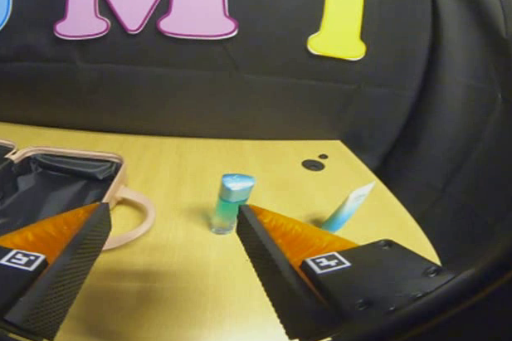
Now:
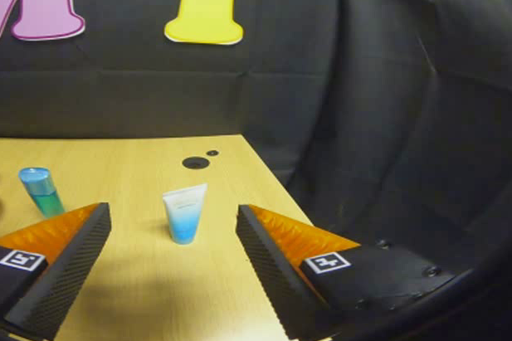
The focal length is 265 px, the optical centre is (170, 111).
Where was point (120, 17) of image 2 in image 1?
[268, 23]
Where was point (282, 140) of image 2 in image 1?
[369, 148]
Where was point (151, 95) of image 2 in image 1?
[282, 101]
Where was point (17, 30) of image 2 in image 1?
[163, 24]
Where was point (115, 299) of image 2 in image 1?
hidden
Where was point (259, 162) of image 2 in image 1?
[362, 166]
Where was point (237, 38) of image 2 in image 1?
[361, 55]
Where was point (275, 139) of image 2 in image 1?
[364, 146]
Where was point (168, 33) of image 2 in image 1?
[309, 45]
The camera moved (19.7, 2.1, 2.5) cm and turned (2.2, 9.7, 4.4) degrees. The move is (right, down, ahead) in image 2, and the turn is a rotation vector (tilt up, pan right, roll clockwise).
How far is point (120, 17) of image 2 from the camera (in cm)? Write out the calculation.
Match in image 1: (268, 23)
Lens distortion: too large to triangulate
Depth ≈ 49.3 cm
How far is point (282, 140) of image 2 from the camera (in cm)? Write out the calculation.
Match in image 1: (369, 148)
Lens distortion: too large to triangulate
Depth ≈ 69.9 cm
